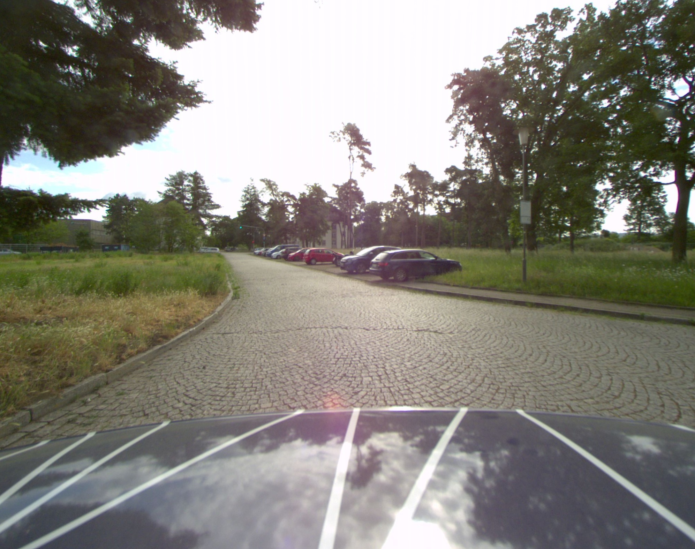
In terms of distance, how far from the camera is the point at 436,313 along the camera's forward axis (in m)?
7.74

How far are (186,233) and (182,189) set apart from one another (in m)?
21.0

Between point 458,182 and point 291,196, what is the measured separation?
122 feet

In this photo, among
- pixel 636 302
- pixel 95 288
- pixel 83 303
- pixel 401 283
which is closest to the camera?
pixel 83 303

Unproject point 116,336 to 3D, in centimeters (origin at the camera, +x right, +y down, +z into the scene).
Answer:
(-373, 98, 537)

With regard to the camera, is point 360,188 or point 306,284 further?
point 360,188

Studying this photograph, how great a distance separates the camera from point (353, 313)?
7.94 m

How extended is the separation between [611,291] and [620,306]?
0.72 m

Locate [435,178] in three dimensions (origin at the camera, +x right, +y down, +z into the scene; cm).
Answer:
(2084, -2269, 7284)

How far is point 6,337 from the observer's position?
4508 mm

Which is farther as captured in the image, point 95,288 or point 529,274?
point 529,274

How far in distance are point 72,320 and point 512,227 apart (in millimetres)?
39696

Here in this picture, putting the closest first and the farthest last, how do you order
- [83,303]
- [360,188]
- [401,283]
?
1. [83,303]
2. [401,283]
3. [360,188]

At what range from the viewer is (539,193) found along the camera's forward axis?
34.1m

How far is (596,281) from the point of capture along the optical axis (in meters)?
9.27

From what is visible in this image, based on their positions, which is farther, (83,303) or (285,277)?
(285,277)

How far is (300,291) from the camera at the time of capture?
12068 millimetres

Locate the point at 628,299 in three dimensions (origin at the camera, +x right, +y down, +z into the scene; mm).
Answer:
(7493, 656, 8278)

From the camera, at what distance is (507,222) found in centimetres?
3511

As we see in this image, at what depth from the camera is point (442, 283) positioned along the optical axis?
12.8 meters

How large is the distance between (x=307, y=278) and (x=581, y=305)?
11.7 meters

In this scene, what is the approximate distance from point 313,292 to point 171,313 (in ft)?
17.1

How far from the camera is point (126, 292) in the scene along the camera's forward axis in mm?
9455
